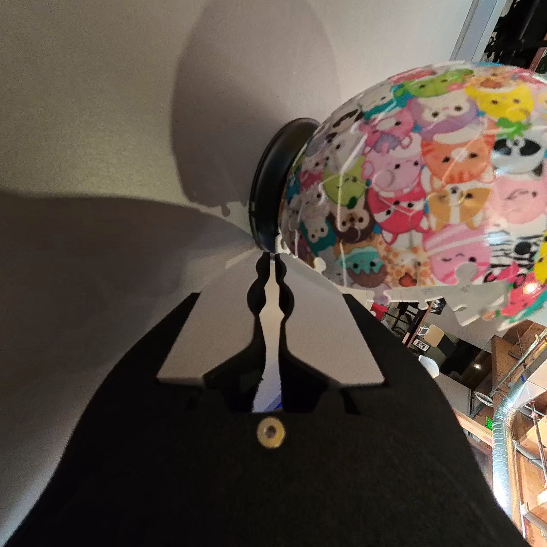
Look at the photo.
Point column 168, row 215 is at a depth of 0.100 meters.
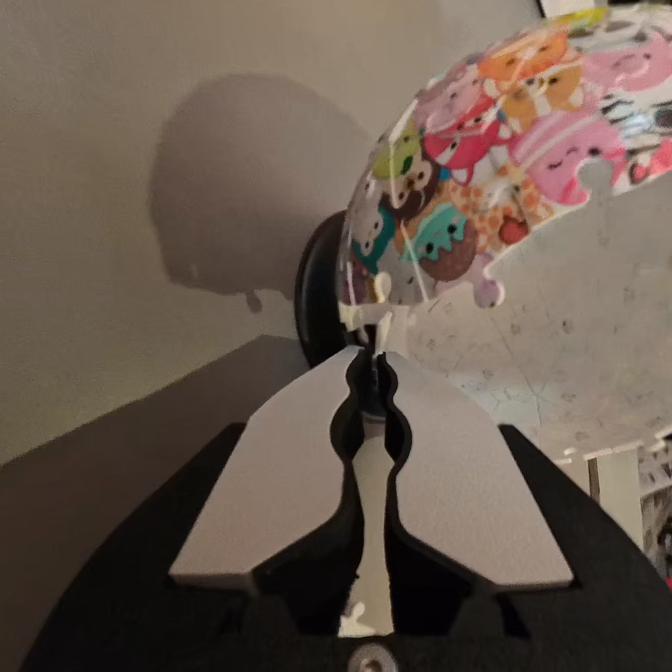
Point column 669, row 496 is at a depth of 3.515 meters.
